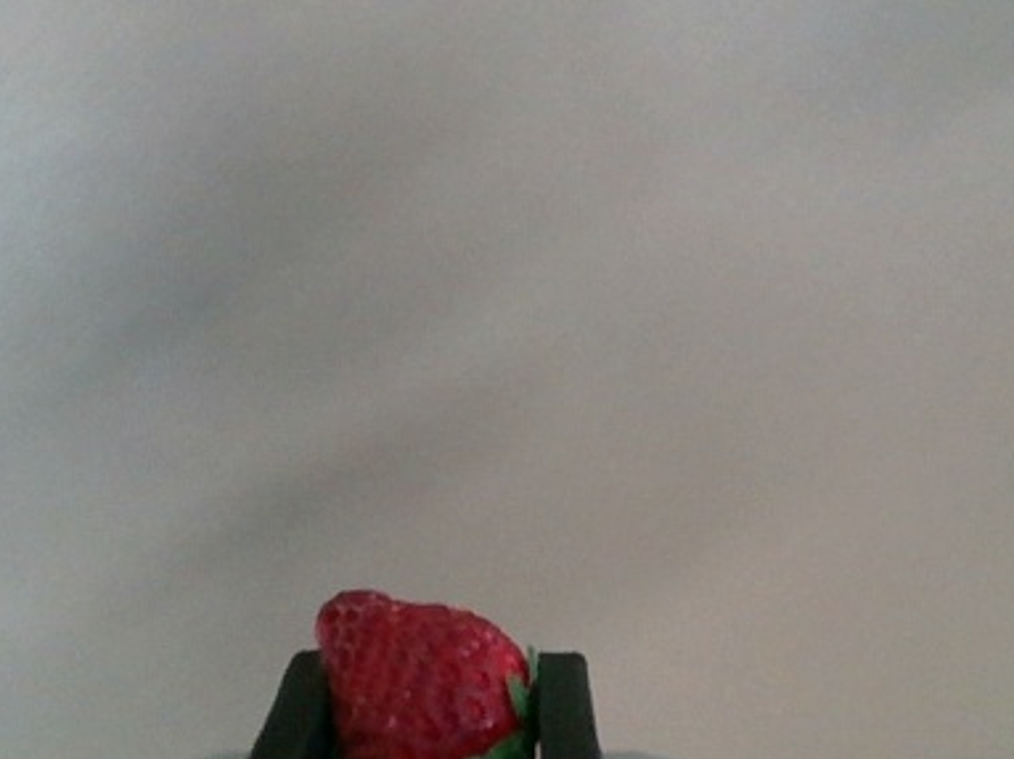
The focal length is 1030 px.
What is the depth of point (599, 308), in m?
0.317
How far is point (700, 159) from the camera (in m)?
0.297
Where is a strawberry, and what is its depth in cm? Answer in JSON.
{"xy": [427, 680], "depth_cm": 13.5}
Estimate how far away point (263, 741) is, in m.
0.131
